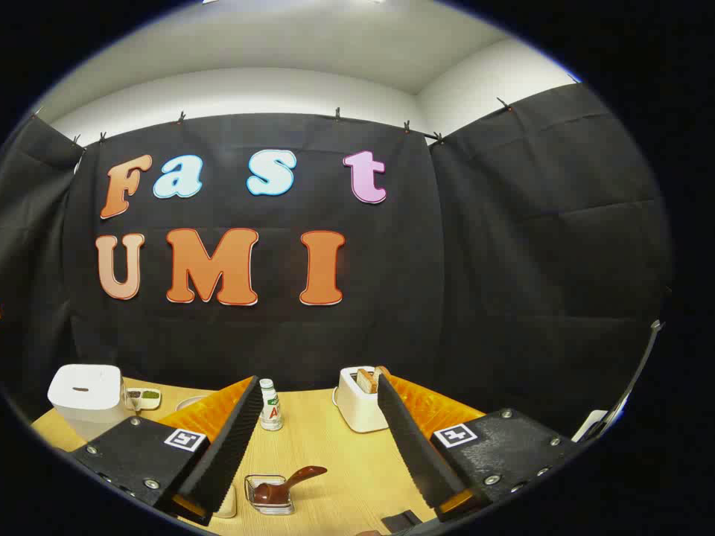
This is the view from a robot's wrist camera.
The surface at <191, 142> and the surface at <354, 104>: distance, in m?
Looks like 0.941 m.
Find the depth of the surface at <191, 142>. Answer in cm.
71.8 cm from the camera.
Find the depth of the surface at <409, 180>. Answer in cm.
Looks like 100.4 cm.
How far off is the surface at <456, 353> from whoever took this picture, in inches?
Its depth is about 34.2 in.
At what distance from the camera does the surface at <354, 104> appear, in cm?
108.9 cm or so.
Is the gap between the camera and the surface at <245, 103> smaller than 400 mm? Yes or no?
No
